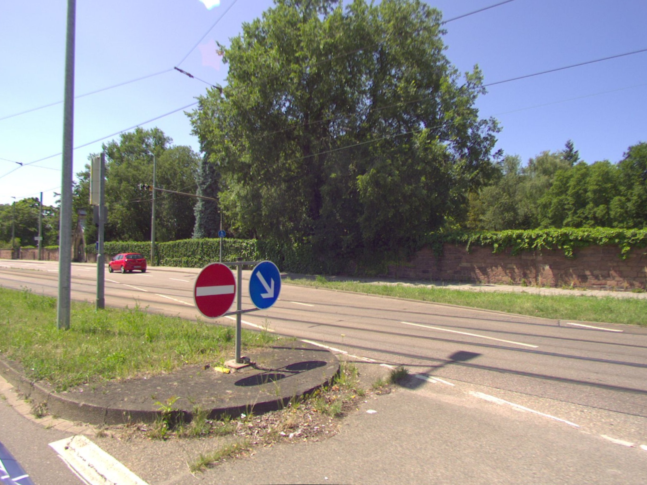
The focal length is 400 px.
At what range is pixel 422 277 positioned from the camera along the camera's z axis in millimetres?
21370

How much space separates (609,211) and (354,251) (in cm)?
4342

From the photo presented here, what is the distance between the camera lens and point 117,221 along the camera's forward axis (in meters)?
46.9

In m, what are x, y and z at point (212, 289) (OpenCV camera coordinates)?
(-4.97, 2.03, 17.86)

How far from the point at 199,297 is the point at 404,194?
1134cm

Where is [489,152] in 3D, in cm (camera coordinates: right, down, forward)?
(901, -473, 2232)

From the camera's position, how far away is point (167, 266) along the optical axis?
123 feet

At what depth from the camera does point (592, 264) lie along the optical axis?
16811 millimetres

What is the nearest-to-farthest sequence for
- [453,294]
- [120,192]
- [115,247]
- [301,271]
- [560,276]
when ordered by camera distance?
[453,294] → [560,276] → [301,271] → [115,247] → [120,192]

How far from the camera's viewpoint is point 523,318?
32.7 ft

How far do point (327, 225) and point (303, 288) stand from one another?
6227 mm

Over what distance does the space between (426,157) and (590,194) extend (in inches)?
1701

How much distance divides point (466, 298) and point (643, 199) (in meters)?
52.3

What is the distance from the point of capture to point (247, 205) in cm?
2506

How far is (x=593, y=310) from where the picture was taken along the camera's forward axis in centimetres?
1040

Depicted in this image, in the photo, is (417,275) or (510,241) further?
(417,275)

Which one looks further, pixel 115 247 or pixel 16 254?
pixel 16 254

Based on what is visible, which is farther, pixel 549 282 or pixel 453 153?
pixel 453 153

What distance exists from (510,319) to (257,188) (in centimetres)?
1882

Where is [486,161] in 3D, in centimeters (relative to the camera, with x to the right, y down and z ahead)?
(900, -436, 2267)

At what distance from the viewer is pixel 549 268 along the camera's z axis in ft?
58.2

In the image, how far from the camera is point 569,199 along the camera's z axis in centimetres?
5462

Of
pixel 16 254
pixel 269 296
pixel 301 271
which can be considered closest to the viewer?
pixel 269 296
